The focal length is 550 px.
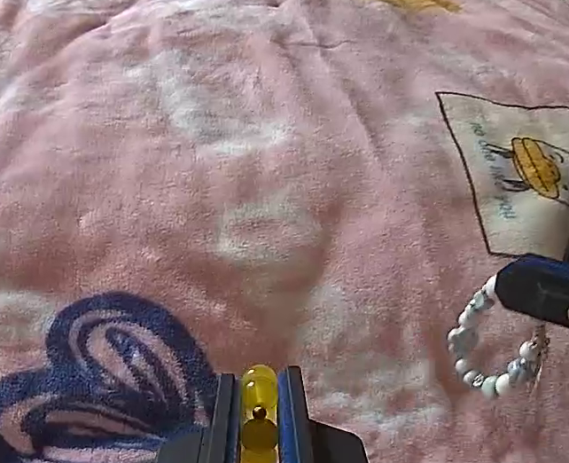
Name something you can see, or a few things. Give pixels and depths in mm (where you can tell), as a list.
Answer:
- blanket (169, 113): 384 mm
- pale bead bracelet (493, 353)

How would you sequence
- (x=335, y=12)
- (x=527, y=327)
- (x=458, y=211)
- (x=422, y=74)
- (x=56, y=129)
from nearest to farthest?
(x=527, y=327) < (x=458, y=211) < (x=56, y=129) < (x=422, y=74) < (x=335, y=12)

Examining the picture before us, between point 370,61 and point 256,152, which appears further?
point 370,61

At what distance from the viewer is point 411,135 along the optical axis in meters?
0.377

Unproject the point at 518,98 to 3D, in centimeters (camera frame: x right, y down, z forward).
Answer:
(20.3, -11.7, 43.5)

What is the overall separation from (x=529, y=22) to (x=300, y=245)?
435 millimetres

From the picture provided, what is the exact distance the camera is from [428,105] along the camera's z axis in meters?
0.413

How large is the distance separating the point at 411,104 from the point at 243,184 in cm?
16.5

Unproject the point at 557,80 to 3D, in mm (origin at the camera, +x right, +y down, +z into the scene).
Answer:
(259, -145, 458)

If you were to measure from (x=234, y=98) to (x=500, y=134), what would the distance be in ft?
0.670

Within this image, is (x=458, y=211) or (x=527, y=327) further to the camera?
(x=458, y=211)

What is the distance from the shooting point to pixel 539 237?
31.6 centimetres

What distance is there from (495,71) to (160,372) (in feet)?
1.294

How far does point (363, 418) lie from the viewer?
24.8 centimetres

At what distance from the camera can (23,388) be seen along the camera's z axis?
23.5cm

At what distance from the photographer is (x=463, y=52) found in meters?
0.481

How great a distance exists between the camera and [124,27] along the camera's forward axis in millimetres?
485

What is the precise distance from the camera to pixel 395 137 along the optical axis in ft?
1.216
